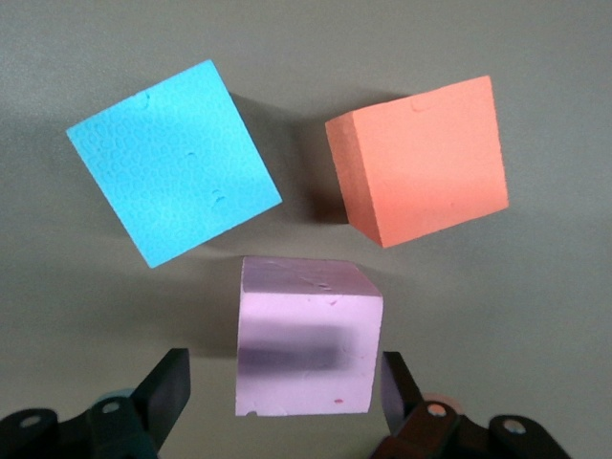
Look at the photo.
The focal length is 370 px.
To grab the light blue block located at (170, 155) from the side while staying clear of the orange block located at (417, 158), approach from its left or right side, camera's view?
Answer:
Left.
To make the light blue block located at (170, 155) bump the pink block located at (311, 313) by a sideways shove, should the shove go rightward or leftward, as the camera sees it?
Answer:
Rightward.
Always grabbing the leftmost remaining item in view, which of the pink block located at (311, 313) or the orange block located at (417, 158) gets picked second?
Answer:
The orange block.
If y counts upward from the bottom of the image, does max(y of the pink block located at (311, 313), y of the orange block located at (417, 158)) equal the y of the pink block located at (311, 313)?
Answer:
No.
